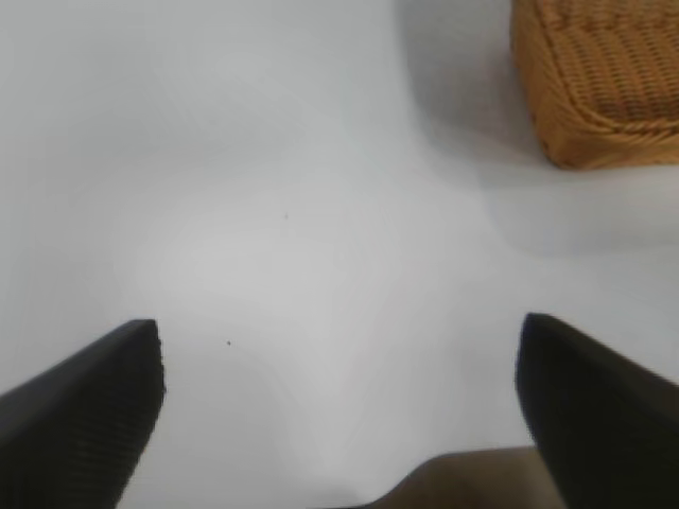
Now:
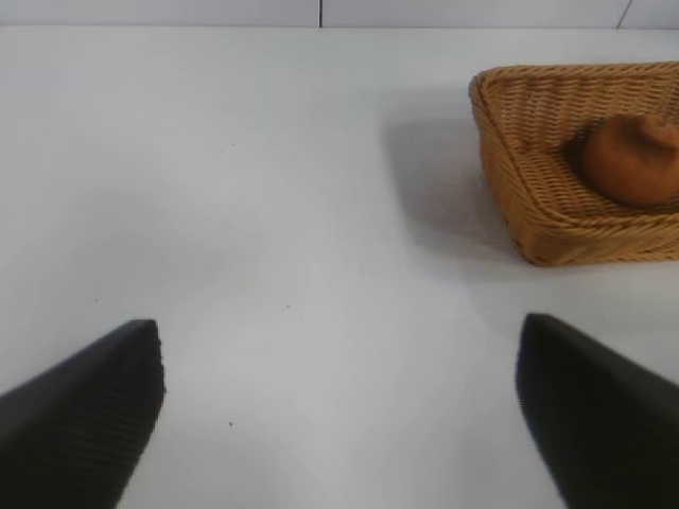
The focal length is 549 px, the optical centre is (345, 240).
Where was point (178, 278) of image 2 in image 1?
[163, 178]
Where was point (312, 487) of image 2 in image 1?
[311, 402]
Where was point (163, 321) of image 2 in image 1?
[150, 227]
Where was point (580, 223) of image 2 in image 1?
[623, 128]
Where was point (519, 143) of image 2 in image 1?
[556, 17]
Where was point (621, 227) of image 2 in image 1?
[668, 133]
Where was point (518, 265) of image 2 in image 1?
[541, 167]
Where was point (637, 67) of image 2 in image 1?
out of view
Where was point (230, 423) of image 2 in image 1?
[228, 342]
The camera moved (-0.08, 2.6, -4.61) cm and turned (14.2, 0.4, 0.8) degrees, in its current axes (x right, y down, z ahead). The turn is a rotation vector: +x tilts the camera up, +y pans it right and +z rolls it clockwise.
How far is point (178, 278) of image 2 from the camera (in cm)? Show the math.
In image 1: (163, 178)
Lens distortion: small
With the camera's turn undone = (163, 178) rotated by (-14.2, -0.4, -0.8) degrees = (158, 317)
Disparity in y = 317 - 278 = 39 px
Pixels from centre = 317 - 240 = 77 px
Depth = (focal length * move down - pixels from centre * move ahead) / disparity = (549 * 2.6 - 77 * (-4.61)) / 39 = (1427.4 - (-354.97)) / 39 = 1782.37 / 39 = 45.7 cm
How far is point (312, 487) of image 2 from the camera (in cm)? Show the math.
In image 1: (311, 402)
Lens distortion: small
With the camera's turn undone = (311, 402) rotated by (-14.2, -0.4, -0.8) degrees = (307, 566)
Disparity in y = 566 - 487 = 79 px
Pixels from centre = 566 - 240 = 326 px
Depth = (focal length * move down - pixels from centre * move ahead) / disparity = (549 * 2.6 - 326 * (-4.61)) / 79 = (1427.4 - (-1502.86)) / 79 = 2930.26 / 79 = 37.1 cm
